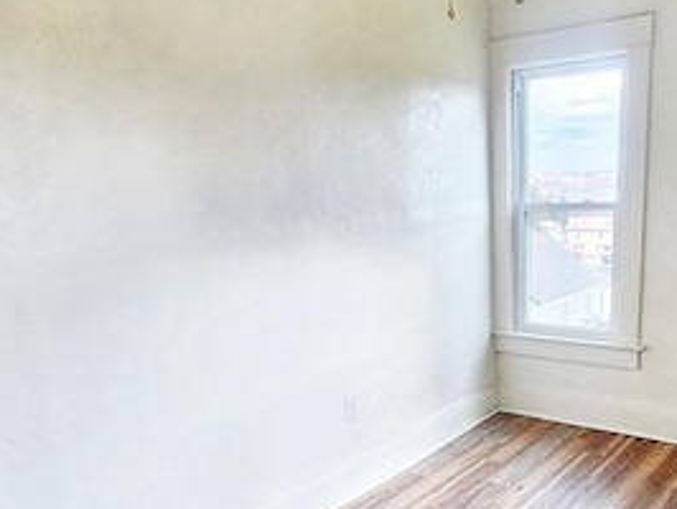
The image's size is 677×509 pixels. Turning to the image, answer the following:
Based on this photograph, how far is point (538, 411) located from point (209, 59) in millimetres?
2687

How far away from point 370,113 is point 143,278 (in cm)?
136

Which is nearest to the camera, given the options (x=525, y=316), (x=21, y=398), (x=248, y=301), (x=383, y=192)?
(x=21, y=398)

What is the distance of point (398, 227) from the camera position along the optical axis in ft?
11.0

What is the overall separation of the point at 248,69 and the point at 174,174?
53 cm

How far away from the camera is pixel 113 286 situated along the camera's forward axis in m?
2.34

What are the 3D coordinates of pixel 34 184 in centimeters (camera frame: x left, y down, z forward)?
(87, -17, 219)

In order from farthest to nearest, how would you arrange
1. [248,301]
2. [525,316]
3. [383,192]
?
1. [525,316]
2. [383,192]
3. [248,301]

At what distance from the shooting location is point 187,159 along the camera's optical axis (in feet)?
8.35

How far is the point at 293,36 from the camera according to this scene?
114 inches

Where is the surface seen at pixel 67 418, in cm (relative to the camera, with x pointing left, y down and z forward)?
(85, 55, 221)

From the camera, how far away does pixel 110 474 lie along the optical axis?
2.29 metres

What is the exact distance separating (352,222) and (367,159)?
12.2 inches

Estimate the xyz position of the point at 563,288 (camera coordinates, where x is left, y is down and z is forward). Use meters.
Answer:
(-1.37, 0.22, 3.81)

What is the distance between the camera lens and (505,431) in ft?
12.2

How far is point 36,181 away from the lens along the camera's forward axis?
2202mm

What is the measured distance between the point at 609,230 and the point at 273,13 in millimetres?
2041

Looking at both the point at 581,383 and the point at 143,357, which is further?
the point at 581,383

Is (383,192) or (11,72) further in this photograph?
(383,192)

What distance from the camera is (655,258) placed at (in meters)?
3.33

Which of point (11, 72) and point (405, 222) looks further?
point (405, 222)

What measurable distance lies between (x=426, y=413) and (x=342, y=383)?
2.34 ft

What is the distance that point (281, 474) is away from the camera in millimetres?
2803
